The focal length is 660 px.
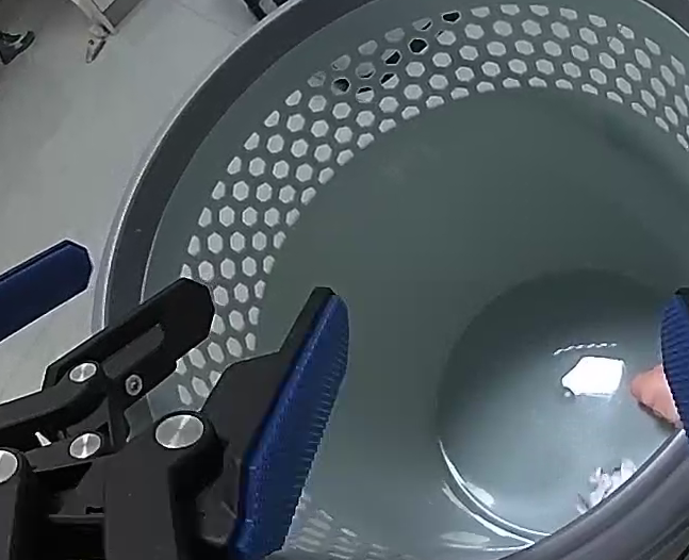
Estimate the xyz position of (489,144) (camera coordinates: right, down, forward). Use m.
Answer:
(0.075, -0.071, 0.330)

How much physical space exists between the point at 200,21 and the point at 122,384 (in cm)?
186.2

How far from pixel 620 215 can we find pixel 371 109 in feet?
0.472

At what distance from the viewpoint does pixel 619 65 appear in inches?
9.62

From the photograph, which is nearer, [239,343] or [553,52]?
[553,52]

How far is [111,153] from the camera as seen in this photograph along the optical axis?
170.5 centimetres

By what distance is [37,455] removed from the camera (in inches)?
4.28

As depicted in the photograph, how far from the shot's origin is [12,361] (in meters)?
1.525

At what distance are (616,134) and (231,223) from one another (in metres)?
0.189

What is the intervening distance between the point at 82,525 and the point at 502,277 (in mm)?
331

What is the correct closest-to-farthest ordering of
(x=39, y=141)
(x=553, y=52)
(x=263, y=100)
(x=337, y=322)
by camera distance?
(x=337, y=322), (x=553, y=52), (x=263, y=100), (x=39, y=141)

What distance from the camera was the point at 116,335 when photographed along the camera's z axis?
0.513ft

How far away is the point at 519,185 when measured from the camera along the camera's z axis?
1.122 ft

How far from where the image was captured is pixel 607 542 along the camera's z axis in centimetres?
12.7

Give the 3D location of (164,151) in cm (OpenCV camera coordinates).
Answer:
(-8.2, -5.3, 28.2)

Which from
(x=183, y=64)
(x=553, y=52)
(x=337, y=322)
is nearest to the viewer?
(x=337, y=322)

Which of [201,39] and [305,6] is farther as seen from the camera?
[201,39]

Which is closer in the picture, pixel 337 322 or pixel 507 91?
pixel 337 322

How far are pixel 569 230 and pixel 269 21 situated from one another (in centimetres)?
19.8

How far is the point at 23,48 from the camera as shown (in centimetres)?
255.0

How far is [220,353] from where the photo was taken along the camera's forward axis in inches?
11.65

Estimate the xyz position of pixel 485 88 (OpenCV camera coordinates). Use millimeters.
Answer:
(69, -94, 309)

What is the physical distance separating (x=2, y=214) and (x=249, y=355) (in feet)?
6.366
